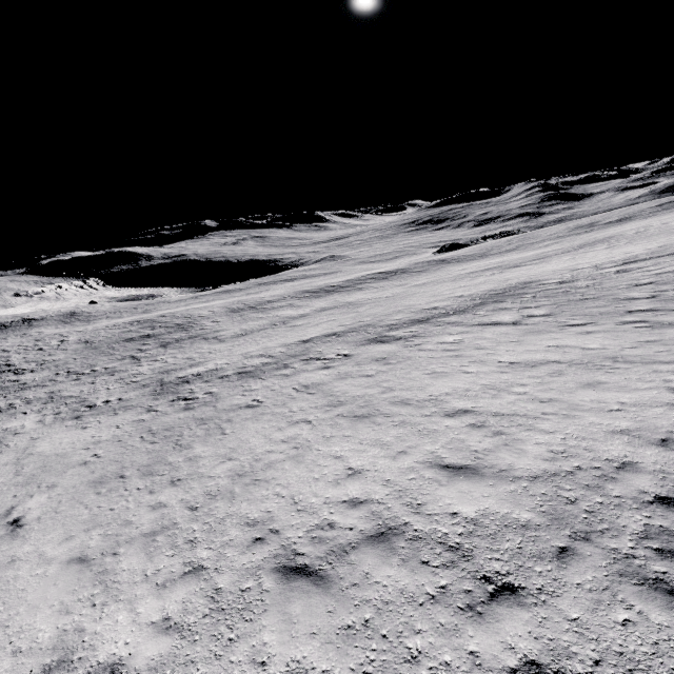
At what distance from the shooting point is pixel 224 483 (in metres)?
9.73

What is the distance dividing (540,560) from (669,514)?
2.49 m

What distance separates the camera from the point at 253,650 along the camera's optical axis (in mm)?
5156

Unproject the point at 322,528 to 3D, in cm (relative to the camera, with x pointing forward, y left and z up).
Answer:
(722, 30, -410)

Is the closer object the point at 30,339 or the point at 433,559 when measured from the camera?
the point at 433,559

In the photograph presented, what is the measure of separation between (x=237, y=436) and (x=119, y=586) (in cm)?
573

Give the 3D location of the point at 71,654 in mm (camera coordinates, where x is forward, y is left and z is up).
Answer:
(5805, 4580, -5469)

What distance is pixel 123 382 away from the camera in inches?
1023

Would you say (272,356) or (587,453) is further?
(272,356)

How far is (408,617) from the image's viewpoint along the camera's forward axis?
16.8 ft

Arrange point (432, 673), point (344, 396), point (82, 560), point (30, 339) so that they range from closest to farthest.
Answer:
1. point (432, 673)
2. point (82, 560)
3. point (344, 396)
4. point (30, 339)

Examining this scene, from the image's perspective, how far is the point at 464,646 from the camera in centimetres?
461

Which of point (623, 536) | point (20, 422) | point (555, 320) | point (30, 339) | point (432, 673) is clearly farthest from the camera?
point (30, 339)

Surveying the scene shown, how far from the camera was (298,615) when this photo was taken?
18.1 ft

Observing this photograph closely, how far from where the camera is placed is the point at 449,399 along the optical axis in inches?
448

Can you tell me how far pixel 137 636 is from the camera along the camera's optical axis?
229 inches

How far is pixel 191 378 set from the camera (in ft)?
74.2

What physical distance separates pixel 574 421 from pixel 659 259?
2138 cm

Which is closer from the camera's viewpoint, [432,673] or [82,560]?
[432,673]

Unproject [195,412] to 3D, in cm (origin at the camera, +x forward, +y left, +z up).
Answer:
(1614, 678, -361)

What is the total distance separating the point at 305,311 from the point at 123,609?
34687mm

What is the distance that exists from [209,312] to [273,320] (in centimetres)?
1637

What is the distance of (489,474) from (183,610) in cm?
667
